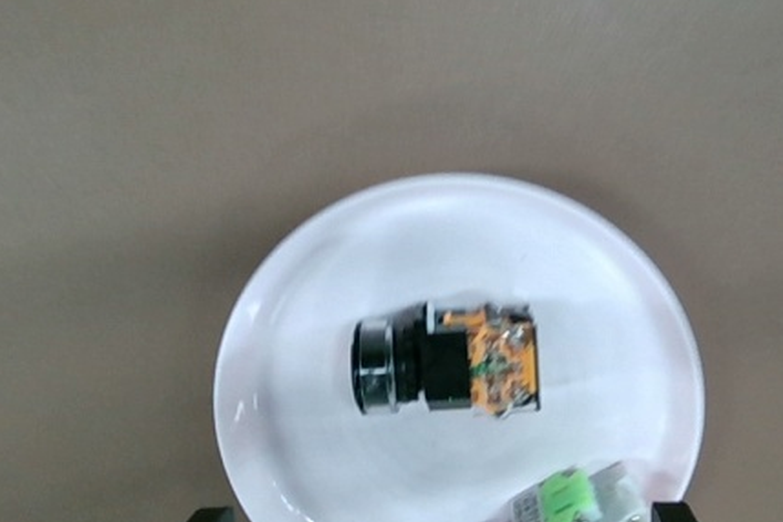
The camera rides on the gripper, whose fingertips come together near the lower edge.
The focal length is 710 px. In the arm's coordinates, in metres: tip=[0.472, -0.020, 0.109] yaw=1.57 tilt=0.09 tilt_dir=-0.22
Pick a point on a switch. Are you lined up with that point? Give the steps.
Switch: at (446, 364)
Where the gripper would land: (461, 379)
Offset right in the picture ≈ -0.005 m
Offset up in the picture ≈ 0.005 m
Picture right, in the arm's axes = (cos(yaw), sin(yaw)) = (cos(1.57), sin(1.57)) = (0.001, 1.000)
Picture up, in the arm's axes = (-sin(yaw), cos(yaw)) = (-1.000, 0.001)
Move = offset right · picture right + offset up · picture up = -0.005 · (0.001, 1.000) + 0.005 · (-1.000, 0.001) = (-0.005, -0.005) m
Target = tip + move = (0.472, -0.020) + (-0.005, -0.005) = (0.467, -0.025) m
Length of the move = √((-0.005)² + (-0.005)²) = 0.007 m
Lined up (within 0.02 m)? 0.007 < 0.02, so yes
